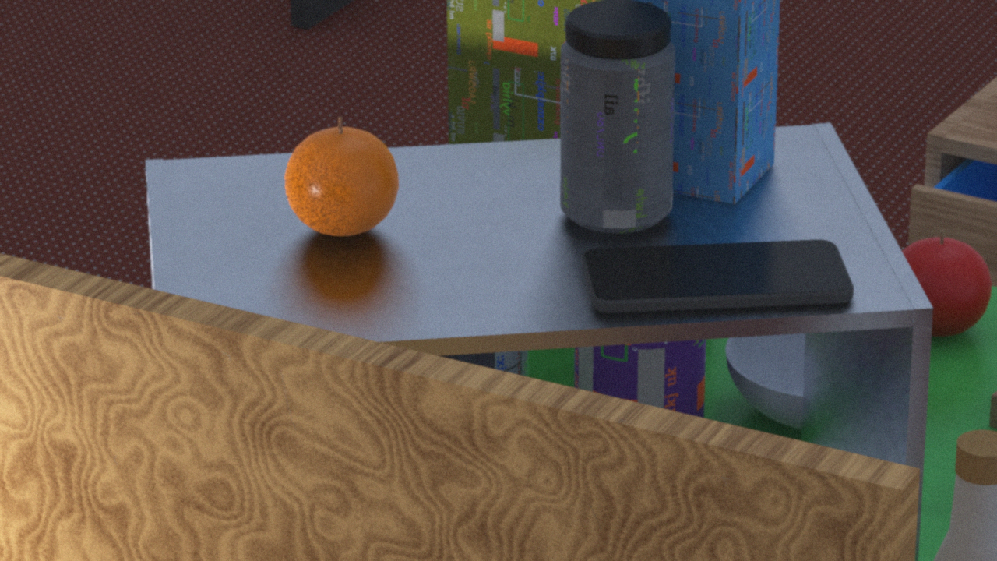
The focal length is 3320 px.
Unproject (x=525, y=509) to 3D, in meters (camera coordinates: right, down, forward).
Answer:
(0.012, 0.099, 1.429)

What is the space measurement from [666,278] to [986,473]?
0.24 meters

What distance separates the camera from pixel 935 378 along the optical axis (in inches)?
91.25

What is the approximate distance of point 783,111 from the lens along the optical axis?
5040 millimetres

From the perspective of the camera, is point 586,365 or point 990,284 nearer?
point 586,365

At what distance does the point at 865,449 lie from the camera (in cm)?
200.9

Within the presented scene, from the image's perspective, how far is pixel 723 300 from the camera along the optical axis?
186.3 cm

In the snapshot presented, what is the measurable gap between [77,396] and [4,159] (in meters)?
3.41

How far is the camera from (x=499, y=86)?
7.588ft

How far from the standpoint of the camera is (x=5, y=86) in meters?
5.14

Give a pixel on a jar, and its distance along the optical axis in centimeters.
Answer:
[617,116], 191.9 centimeters

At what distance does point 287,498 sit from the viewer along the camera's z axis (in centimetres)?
149.0

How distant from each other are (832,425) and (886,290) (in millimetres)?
232

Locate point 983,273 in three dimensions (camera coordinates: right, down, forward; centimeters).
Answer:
(34.3, -0.5, 235.0)

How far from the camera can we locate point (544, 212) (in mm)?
1985

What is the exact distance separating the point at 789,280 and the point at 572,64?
0.589 feet

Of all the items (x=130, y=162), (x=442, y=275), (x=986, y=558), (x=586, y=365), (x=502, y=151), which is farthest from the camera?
(x=130, y=162)

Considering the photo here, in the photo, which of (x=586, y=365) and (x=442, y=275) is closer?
(x=442, y=275)
